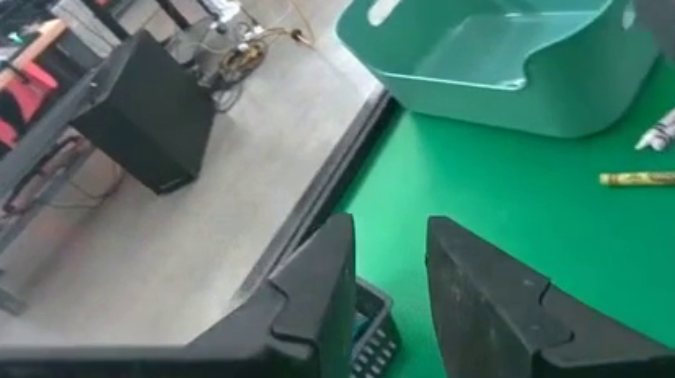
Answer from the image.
Depth-wise, along the approach, the black basket at (377, 338) lies in front of the fingers by 7.9 in.
For pointing at the black basket at (377, 338), the required shift in the wrist image is down.
